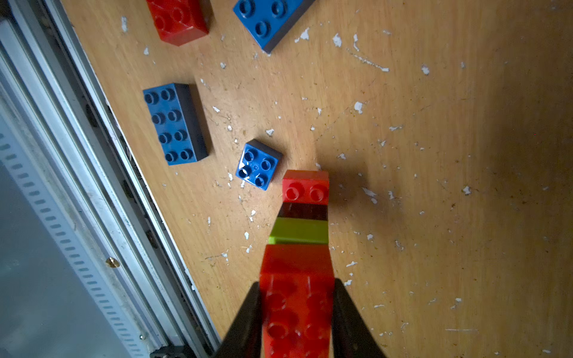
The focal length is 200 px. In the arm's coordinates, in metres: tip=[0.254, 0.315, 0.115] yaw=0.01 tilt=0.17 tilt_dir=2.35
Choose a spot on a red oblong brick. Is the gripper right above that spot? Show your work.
Red oblong brick: at (295, 263)
Going straight down, the gripper lands at: (291, 292)
Offset right in the image ≈ 0.001 m
Offset up in the image ≈ 0.018 m
Image right, in the arm's axes = (cos(yaw), sin(yaw)) = (cos(0.01), sin(0.01)) = (1.000, 0.010)
Image up, in the arm's axes = (-sin(yaw), cos(yaw)) = (-0.010, 1.000)
Move = offset right * image right + offset up * image up = 0.001 * (1.000, 0.010) + 0.018 * (-0.010, 1.000) = (0.001, 0.018) m
New position = tip + move = (0.254, 0.315) + (0.001, 0.018) = (0.255, 0.333) m
Length of the move = sqrt(0.001^2 + 0.018^2) = 0.018 m
Lined up (within 0.02 m)? 0.018 < 0.02, so yes
